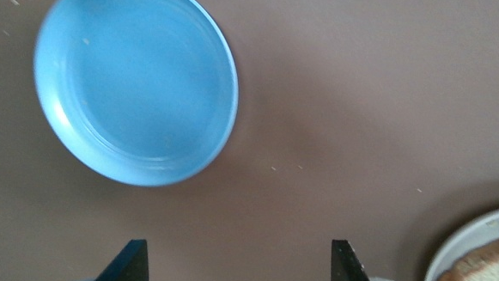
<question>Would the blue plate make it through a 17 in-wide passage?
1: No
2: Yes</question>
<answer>2</answer>
